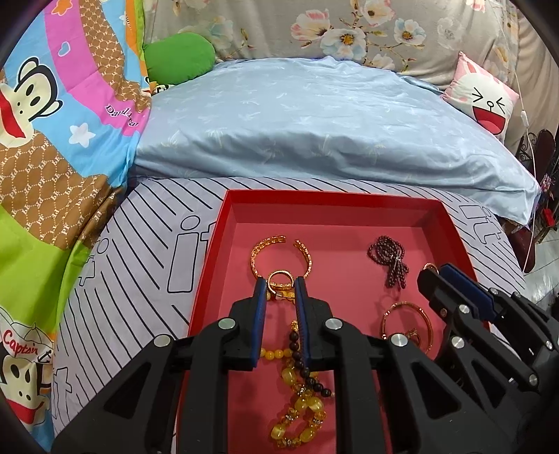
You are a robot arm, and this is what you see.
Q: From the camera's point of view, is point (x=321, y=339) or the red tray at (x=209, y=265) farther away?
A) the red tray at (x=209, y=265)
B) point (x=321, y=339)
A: A
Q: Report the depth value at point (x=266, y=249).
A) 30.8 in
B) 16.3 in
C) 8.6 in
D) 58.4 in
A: C
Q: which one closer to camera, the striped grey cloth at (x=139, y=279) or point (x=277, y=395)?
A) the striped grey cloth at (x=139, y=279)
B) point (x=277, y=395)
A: B
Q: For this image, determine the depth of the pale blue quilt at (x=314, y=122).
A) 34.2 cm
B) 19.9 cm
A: A
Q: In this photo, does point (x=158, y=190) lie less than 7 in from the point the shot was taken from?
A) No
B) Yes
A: A
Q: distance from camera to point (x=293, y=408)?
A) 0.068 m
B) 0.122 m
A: B
